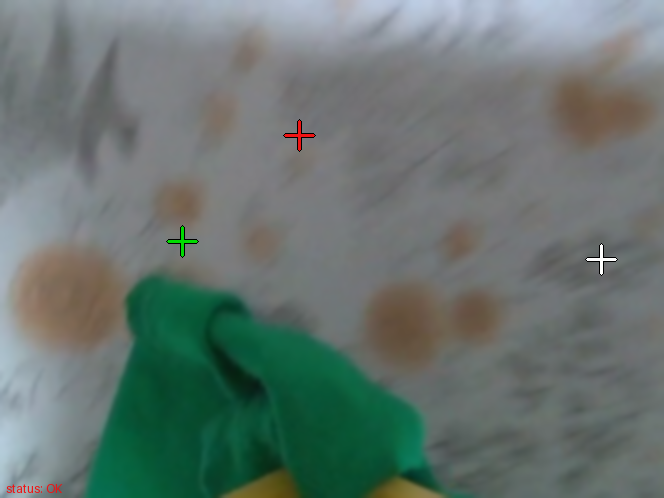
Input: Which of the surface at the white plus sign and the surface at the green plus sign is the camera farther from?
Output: The surface at the white plus sign sits farther back.
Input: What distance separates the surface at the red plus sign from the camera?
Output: 30.5 cm.
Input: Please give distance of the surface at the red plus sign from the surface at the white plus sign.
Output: Approximately 19.0 cm.
